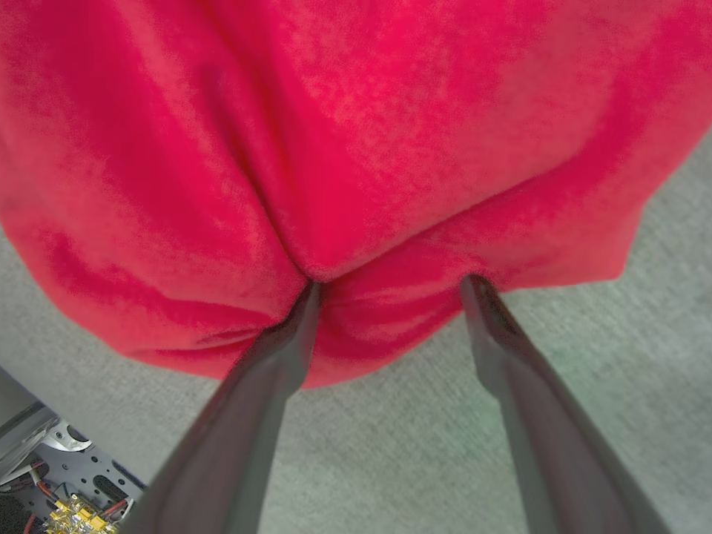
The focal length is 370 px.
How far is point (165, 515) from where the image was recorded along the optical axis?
5.3cm

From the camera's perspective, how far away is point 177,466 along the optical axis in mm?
59

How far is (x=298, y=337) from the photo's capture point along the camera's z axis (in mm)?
87

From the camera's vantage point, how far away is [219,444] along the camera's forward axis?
63 millimetres

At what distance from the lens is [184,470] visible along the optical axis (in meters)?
0.059

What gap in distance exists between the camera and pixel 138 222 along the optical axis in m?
0.091
